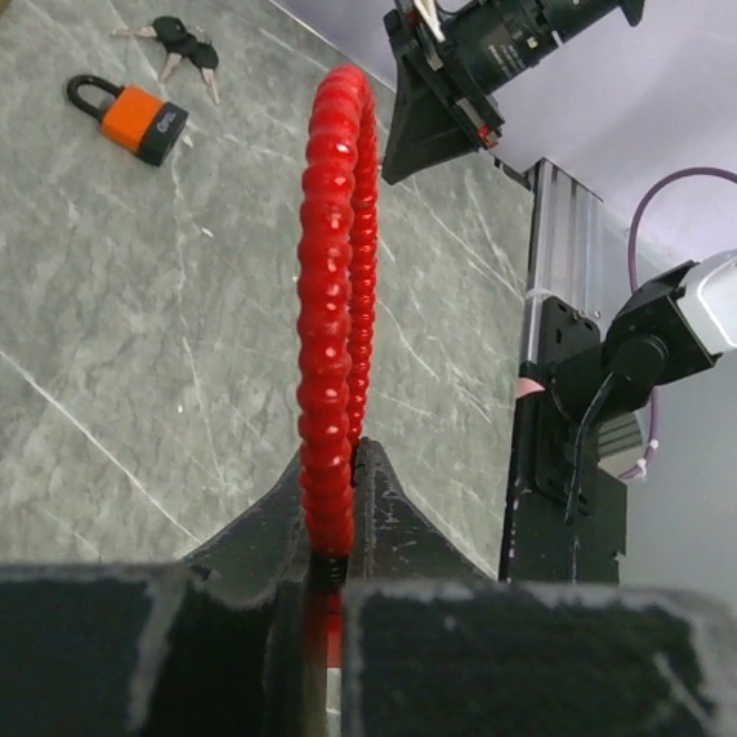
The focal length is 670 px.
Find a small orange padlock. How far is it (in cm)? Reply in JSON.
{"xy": [142, 122], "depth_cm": 42.7}
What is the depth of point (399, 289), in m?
0.529
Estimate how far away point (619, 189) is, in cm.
74.8
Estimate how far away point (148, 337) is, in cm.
39.6
